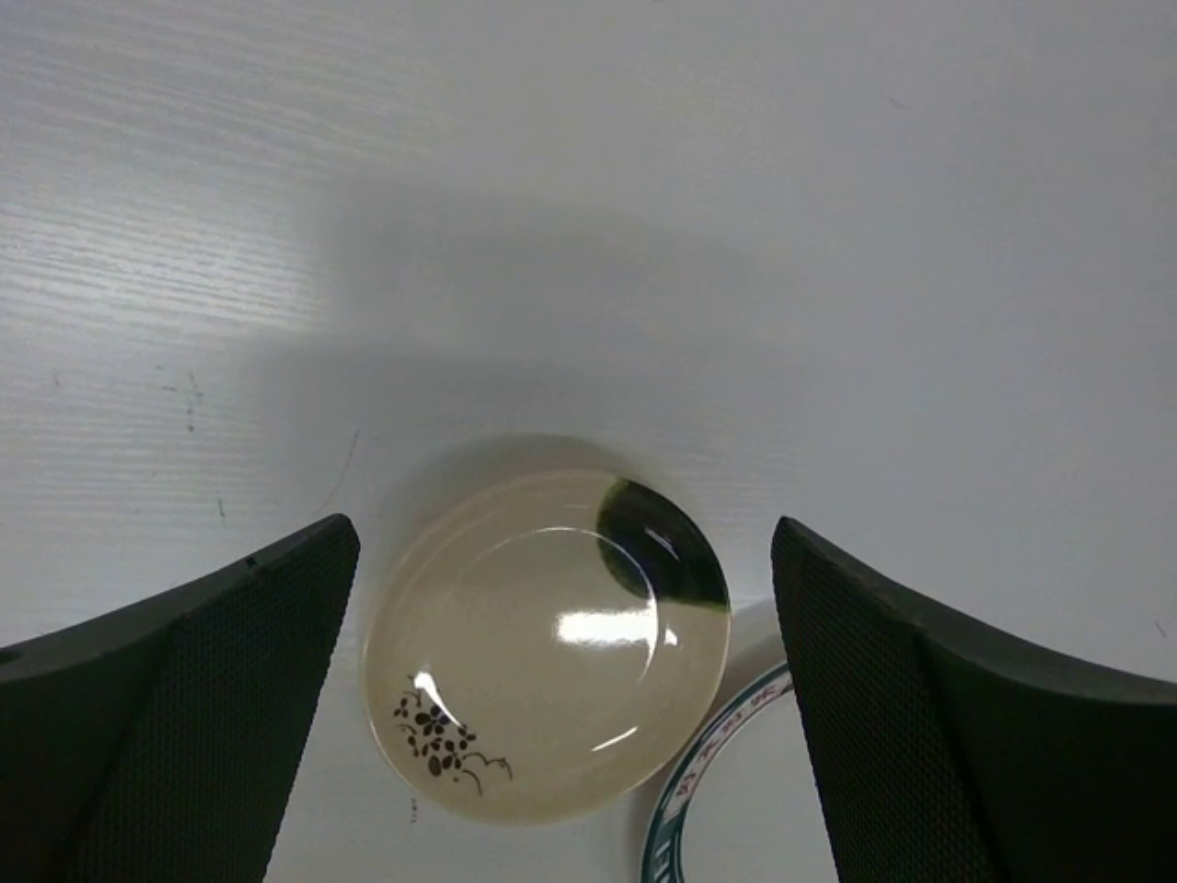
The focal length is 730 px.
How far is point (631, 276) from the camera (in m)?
0.276
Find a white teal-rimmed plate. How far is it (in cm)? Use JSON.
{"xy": [738, 814], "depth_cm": 34.7}
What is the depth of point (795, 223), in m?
0.292
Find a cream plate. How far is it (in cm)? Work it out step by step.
Pixel: (545, 652)
Opposite edges: (410, 784), (681, 513)
Size in pixels = √((681 - 410)² + (784 - 513)²) = 383 px
Physical size ≈ 14.8 cm
Distance = focal length × physical size / size in pixels = 730 × 14.8 / 383 = 28.2 cm
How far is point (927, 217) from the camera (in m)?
0.311
